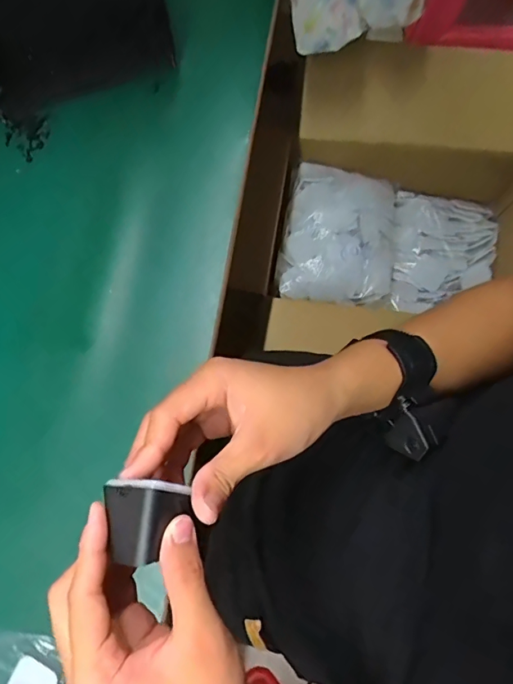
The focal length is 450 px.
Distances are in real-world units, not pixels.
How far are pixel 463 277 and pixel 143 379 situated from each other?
796 millimetres

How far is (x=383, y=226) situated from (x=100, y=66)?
61.6cm

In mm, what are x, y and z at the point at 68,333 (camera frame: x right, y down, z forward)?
(-208, -10, 498)

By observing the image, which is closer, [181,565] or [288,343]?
[181,565]

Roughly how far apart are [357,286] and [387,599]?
0.673 meters

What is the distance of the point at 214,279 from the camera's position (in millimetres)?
516

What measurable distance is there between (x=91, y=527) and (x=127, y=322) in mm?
289

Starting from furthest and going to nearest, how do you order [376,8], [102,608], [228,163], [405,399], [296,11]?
[376,8] → [296,11] → [228,163] → [405,399] → [102,608]

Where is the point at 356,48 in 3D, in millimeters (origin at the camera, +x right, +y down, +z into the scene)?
(187, -547, 837)

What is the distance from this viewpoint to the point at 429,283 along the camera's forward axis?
3.258 ft

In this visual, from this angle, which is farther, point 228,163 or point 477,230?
point 477,230

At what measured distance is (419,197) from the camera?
1043mm

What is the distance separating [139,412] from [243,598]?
25.3cm

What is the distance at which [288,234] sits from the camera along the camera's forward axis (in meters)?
0.986

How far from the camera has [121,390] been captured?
484mm

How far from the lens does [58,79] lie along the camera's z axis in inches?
22.34

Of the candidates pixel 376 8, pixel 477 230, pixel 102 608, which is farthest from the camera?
pixel 477 230

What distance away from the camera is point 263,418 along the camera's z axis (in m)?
0.276

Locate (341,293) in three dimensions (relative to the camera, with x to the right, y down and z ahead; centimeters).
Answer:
(17.1, -9.8, 90.8)

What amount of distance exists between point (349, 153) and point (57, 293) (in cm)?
88.1

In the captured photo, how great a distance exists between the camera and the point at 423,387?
0.342 metres

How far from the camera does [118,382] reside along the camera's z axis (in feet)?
1.595

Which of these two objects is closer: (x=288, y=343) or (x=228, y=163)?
(x=228, y=163)
